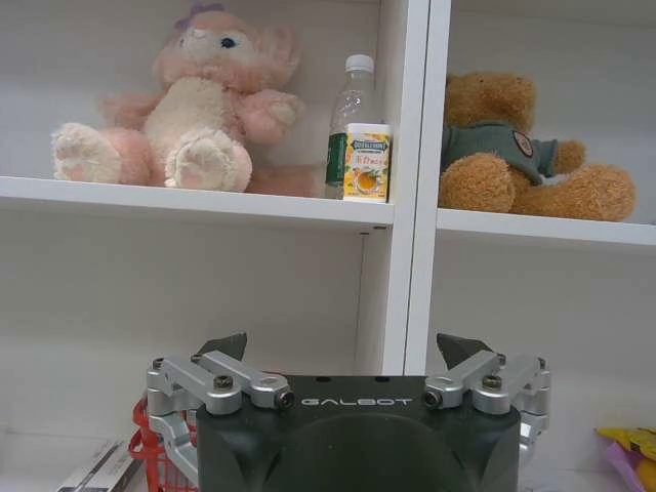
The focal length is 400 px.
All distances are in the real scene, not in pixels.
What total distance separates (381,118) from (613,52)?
1.370 ft

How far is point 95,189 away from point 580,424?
710mm

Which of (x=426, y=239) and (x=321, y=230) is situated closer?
(x=426, y=239)

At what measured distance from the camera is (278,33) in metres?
0.514

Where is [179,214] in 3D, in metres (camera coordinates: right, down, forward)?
(-0.150, -0.036, 0.417)

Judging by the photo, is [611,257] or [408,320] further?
[611,257]

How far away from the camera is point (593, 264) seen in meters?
0.595

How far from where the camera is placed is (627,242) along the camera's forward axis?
355 mm

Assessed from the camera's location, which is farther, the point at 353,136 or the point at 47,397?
the point at 47,397

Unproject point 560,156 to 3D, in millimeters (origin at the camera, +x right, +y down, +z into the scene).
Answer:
(297, -117, 500)

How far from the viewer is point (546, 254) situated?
1.946 ft

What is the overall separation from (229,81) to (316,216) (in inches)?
9.43

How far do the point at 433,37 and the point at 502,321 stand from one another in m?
0.418

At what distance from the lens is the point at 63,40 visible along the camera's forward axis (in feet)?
1.888

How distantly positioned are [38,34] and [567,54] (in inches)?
30.67

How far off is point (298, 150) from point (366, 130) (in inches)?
8.51

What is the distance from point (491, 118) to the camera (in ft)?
1.631

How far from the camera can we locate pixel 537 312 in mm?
595

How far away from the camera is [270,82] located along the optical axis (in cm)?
49.7

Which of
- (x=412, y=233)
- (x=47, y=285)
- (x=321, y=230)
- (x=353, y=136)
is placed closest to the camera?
(x=412, y=233)

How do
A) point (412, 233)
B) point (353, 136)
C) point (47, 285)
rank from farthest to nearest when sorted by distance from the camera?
point (47, 285) > point (353, 136) > point (412, 233)

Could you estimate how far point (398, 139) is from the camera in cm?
35.6

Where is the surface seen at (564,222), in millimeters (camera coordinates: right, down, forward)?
(213, -23, 353)
